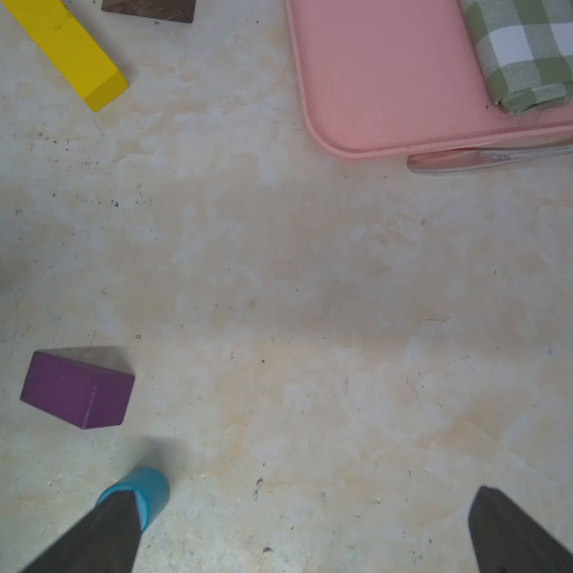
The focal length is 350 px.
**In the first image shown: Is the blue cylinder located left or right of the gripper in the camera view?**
left

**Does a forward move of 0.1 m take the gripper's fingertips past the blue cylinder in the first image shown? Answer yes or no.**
yes

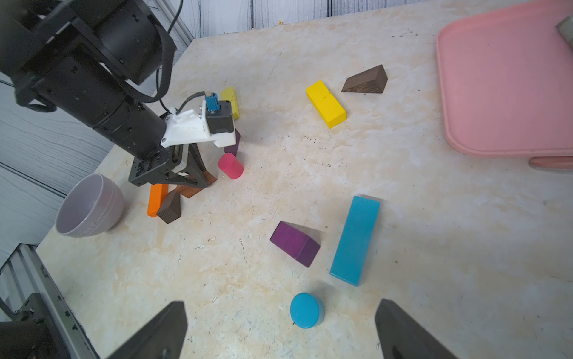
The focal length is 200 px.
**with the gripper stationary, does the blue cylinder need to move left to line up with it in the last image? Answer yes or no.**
yes

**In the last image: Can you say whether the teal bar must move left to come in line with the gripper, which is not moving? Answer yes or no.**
yes

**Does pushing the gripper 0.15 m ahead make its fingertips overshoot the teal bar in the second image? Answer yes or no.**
yes

